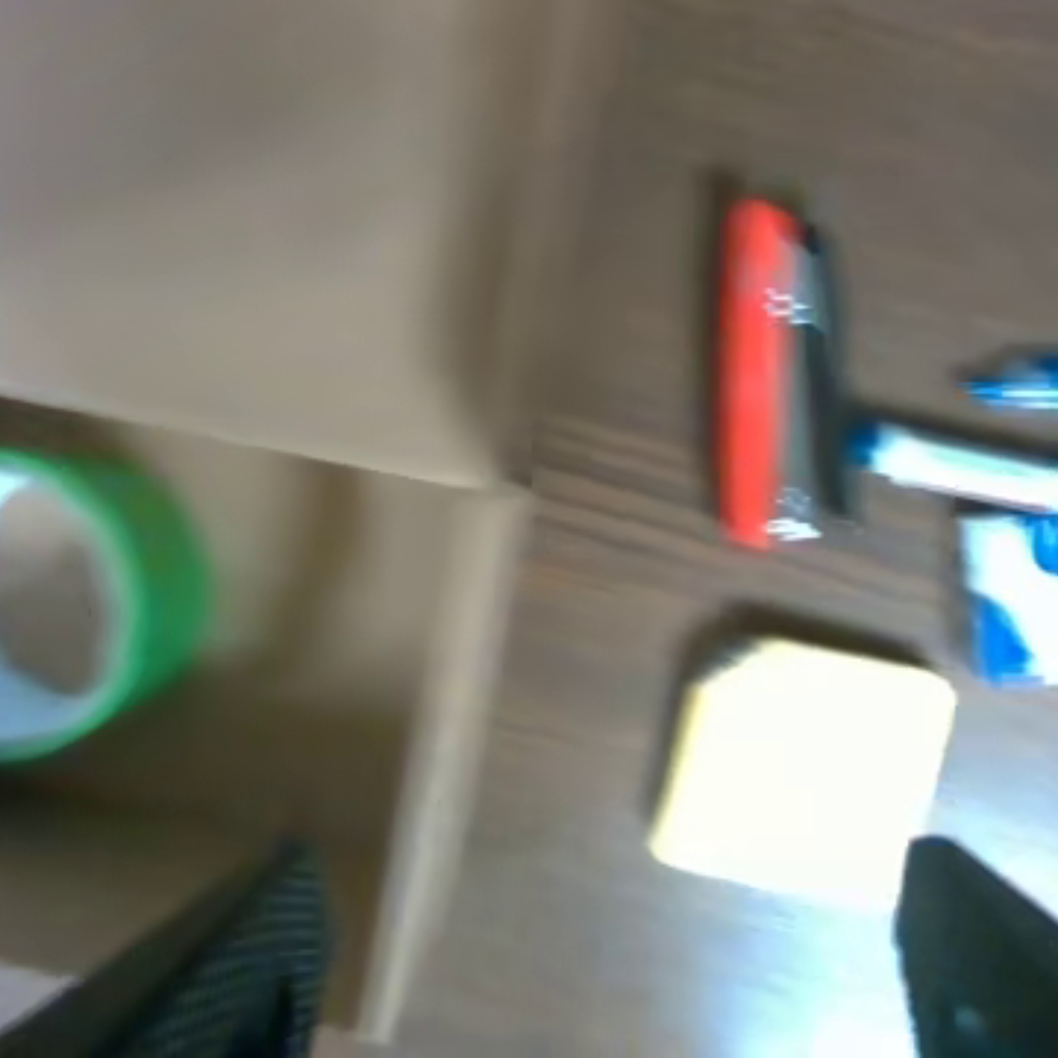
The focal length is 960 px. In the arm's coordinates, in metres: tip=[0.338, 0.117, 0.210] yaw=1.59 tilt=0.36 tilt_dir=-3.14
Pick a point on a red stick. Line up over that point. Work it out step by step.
Red stick: pixel (765, 371)
Going straight down, the gripper lands at: (617, 585)
Offset right in the image ≈ 0.044 m
Offset up in the image ≈ 0.068 m
Image right, in the arm's axes = (cos(yaw), sin(yaw)) = (cos(1.59), sin(1.59)) = (-0.019, 1.000)
Image up, in the arm's axes = (-sin(yaw), cos(yaw)) = (-1.000, -0.019)
Move = offset right × image right + offset up × image up = 0.044 × (-0.019, 1.000) + 0.068 × (-1.000, -0.019) = (-0.069, 0.043) m
Goal = tip + move = (0.338, 0.117) + (-0.069, 0.043) = (0.269, 0.160) m
Distance to move = √((-0.069)² + 0.043²) = 0.081 m
Lined up before the move (within 0.02 m)? 0.081 ≥ 0.02, so no
